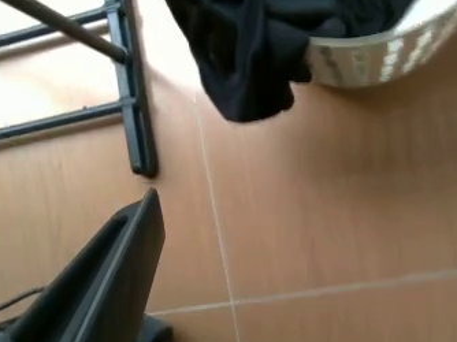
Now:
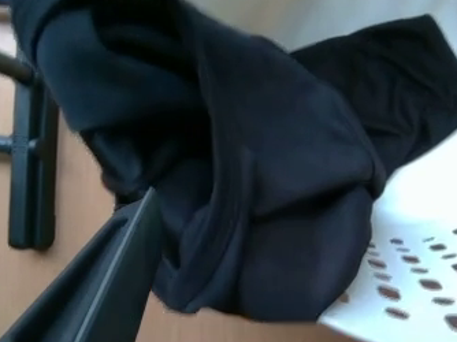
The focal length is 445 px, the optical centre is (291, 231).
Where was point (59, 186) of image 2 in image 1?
[154, 128]
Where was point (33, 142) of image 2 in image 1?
[133, 99]
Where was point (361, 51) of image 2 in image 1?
out of view
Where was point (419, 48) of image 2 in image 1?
out of view
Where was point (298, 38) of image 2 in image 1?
out of view
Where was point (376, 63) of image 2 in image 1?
out of view
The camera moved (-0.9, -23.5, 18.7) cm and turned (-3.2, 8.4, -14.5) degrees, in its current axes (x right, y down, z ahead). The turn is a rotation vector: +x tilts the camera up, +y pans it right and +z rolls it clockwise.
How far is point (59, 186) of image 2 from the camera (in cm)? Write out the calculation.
In image 1: (154, 128)
Lens distortion: small
Corrected for the turn = (154, 128) rotated by (3.2, -8.4, 14.5) degrees = (113, 53)
Disparity in y = 53 − 186 = -133 px
Pixels from centre = 53 − 231 = -178 px
Depth = (focal length × move down − pixels from centre × move ahead) / disparity = (445 × (-23.5) − (-178) × 18.7) / (-133) = (-10457.5 − (-3328.6)) / (-133) = -7128.9 / (-133) = 53.6 cm
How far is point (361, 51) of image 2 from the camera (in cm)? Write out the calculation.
In image 1: out of view, so can't triangulate
Depth by eye ≈ 47.1 cm
